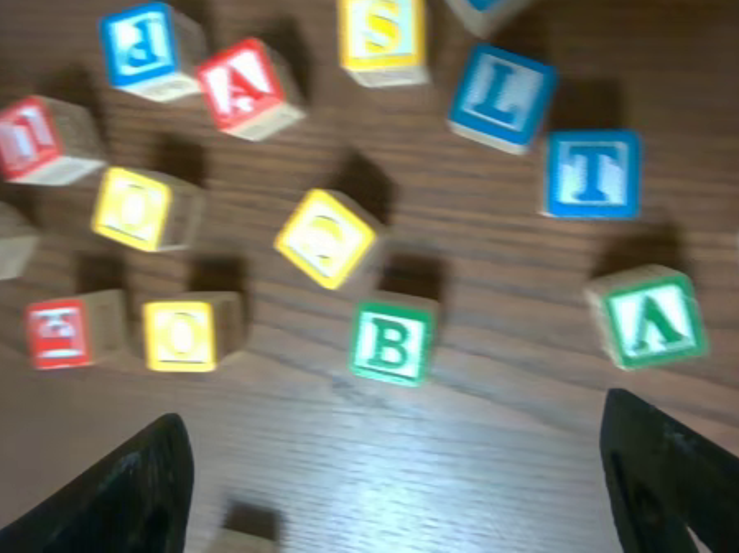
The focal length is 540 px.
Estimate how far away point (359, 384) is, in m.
0.24
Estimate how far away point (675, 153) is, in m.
0.21
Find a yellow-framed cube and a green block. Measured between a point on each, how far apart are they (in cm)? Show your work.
Yellow-framed cube: pixel (382, 9), depth ≈ 19.8 cm
Green block: pixel (394, 323), depth ≈ 20.6 cm
Offset in the image plane ≈ 11.8 cm
Depth offset = 20.6 − 19.8 = 0.8 cm
Distance = √(offset in the image plane² + depth offset²) = √(11.8² + 0.8²) = 11.8 cm
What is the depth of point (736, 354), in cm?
21.1
